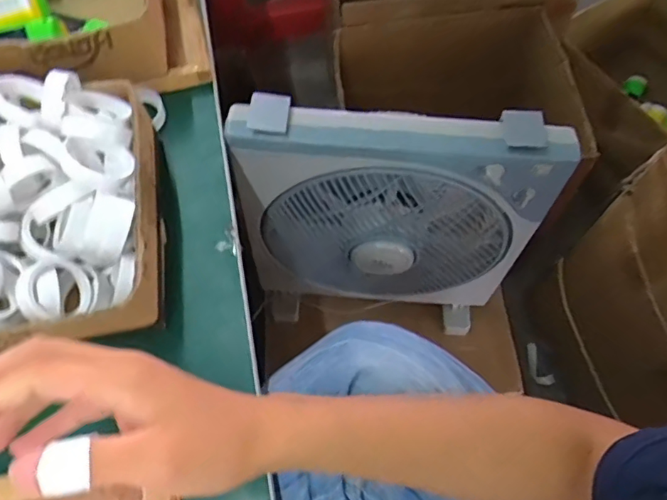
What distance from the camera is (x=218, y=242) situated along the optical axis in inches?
19.10

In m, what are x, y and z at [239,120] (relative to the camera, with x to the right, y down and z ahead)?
(-0.097, -0.134, 0.550)

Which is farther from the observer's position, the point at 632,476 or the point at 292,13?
the point at 292,13

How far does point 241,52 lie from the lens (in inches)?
46.67

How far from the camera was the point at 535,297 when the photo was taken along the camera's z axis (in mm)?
1190

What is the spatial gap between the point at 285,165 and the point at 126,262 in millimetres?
233

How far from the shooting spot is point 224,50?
121.3cm

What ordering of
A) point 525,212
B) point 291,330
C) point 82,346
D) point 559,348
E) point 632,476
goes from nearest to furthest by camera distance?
point 82,346
point 632,476
point 525,212
point 291,330
point 559,348

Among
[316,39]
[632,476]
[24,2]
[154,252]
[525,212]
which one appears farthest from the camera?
[316,39]

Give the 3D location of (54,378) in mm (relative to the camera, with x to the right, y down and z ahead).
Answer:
(-136, 62, 259)

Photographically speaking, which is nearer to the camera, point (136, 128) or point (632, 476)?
point (632, 476)

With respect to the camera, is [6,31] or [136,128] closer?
[136,128]

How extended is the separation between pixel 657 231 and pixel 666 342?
0.143m

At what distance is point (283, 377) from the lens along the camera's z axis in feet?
1.488

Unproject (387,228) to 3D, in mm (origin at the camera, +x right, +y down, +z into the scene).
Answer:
(67, -27, 653)

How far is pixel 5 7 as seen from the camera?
50.6 centimetres

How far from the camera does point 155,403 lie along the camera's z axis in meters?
0.268

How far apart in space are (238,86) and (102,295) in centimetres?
88.7

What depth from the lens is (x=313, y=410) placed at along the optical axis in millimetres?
321

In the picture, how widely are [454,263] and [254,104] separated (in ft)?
1.155

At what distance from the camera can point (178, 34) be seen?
1.967 feet

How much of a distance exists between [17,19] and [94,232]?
254mm

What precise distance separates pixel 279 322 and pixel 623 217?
1.830 feet
